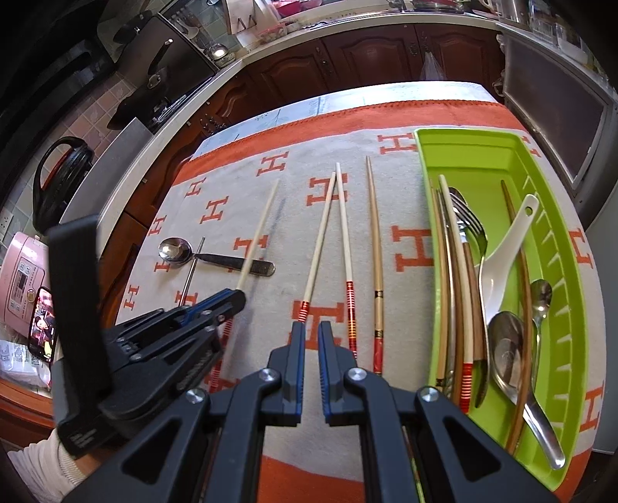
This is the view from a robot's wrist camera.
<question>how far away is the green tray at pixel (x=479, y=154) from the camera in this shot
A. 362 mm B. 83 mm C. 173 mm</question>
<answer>C. 173 mm</answer>
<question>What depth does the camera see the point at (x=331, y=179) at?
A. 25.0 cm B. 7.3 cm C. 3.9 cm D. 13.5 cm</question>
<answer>A. 25.0 cm</answer>
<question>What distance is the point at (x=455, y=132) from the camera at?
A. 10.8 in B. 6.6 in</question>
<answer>B. 6.6 in</answer>
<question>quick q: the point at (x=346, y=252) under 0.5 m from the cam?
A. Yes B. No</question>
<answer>A. Yes</answer>
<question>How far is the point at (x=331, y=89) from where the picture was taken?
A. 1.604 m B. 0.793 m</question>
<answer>B. 0.793 m</answer>
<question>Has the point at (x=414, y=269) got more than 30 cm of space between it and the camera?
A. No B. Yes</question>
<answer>A. No</answer>
